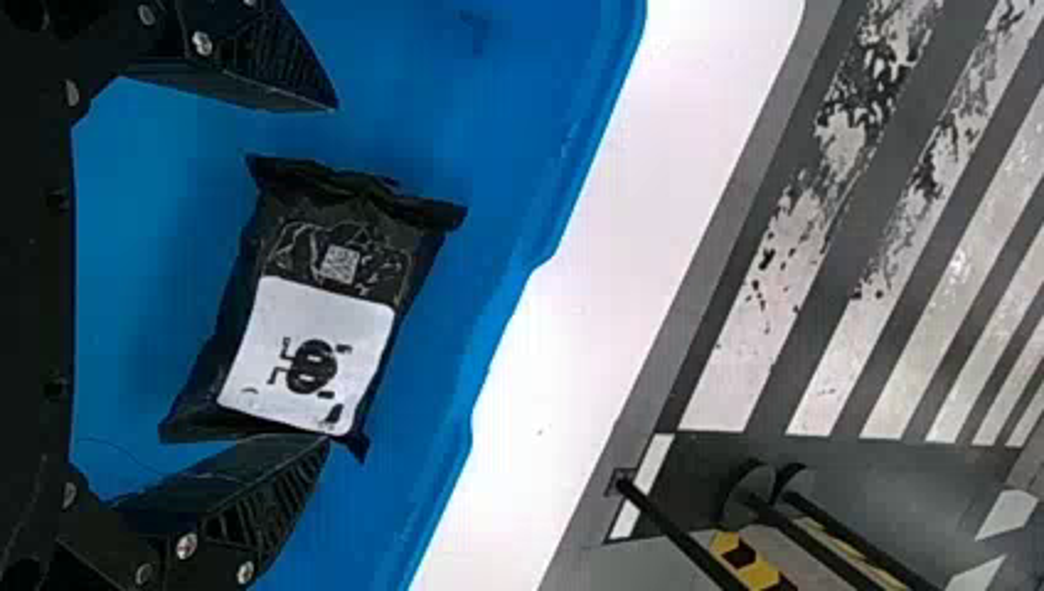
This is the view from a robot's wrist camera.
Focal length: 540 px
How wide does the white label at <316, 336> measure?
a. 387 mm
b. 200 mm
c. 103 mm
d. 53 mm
d
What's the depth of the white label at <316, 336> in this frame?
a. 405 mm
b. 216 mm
b
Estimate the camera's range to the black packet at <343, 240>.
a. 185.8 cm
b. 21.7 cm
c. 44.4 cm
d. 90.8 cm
b
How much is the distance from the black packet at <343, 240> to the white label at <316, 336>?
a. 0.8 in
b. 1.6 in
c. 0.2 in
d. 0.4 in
b
